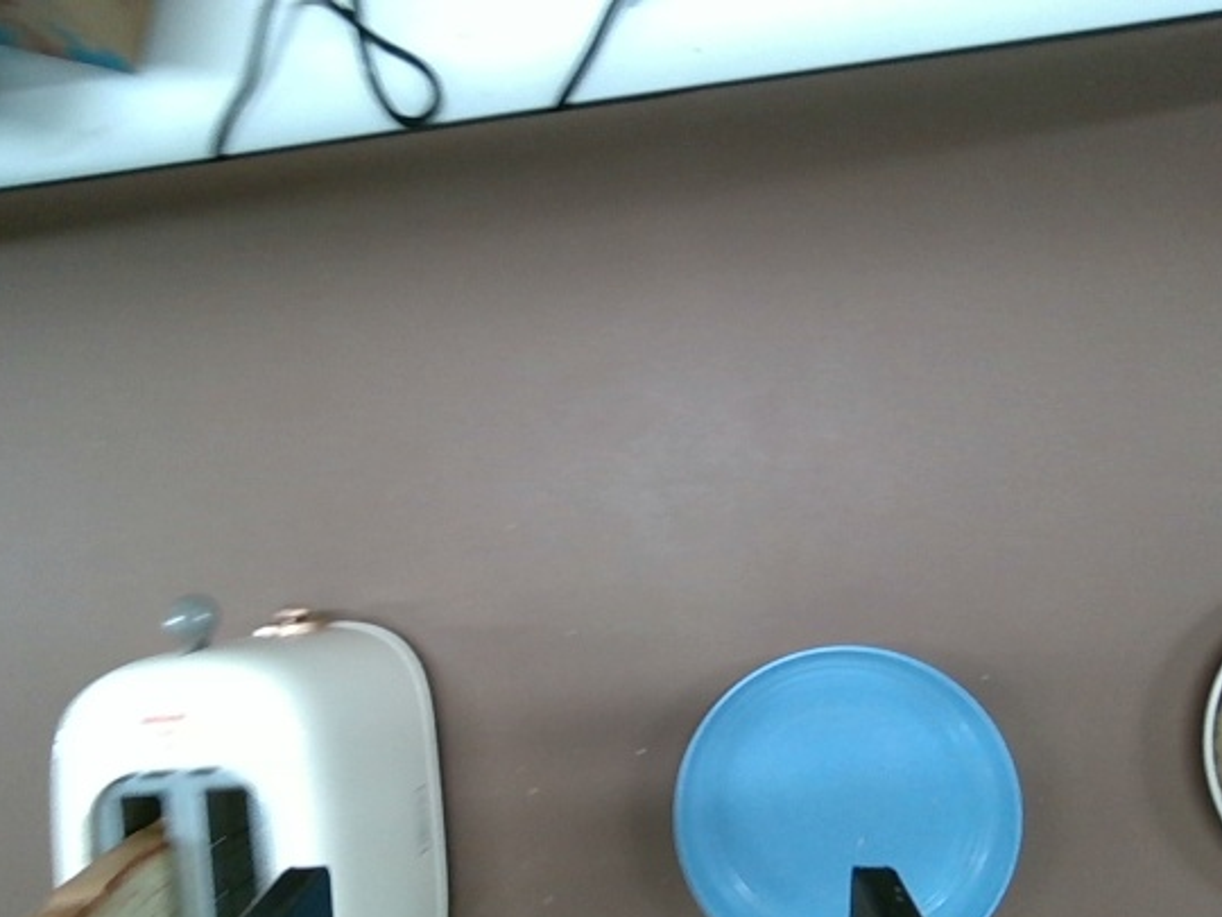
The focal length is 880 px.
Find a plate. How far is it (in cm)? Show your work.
Location: (847, 757)
Endpoints: (679, 859), (1012, 764)
Apparent span = √((1012 − 679)² + (859 − 764)²) = 346 px
Physical span ≈ 19.8 cm
Depth = focal length × physical span / apparent span = 880 × 19.8 / 346 = 50.4 cm
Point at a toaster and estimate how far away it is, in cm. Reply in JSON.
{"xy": [277, 746], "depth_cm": 39.1}
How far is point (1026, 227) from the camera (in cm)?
51.7
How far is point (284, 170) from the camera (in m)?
0.554
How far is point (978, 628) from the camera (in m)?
0.520
